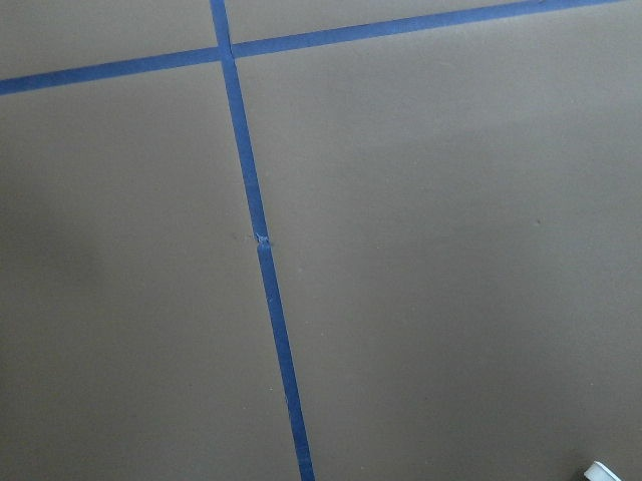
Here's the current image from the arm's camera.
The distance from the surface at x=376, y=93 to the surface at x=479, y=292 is 16.5 centimeters.
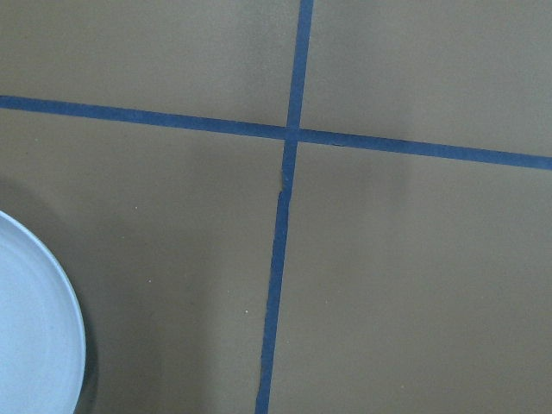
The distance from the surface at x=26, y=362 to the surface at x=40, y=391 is 2.4 centimeters.
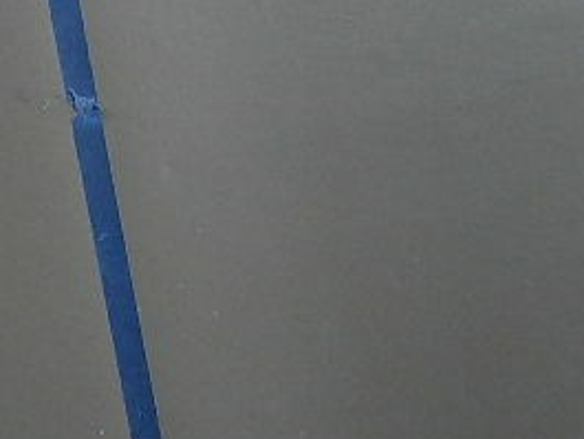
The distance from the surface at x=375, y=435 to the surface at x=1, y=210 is 14.6 centimeters.
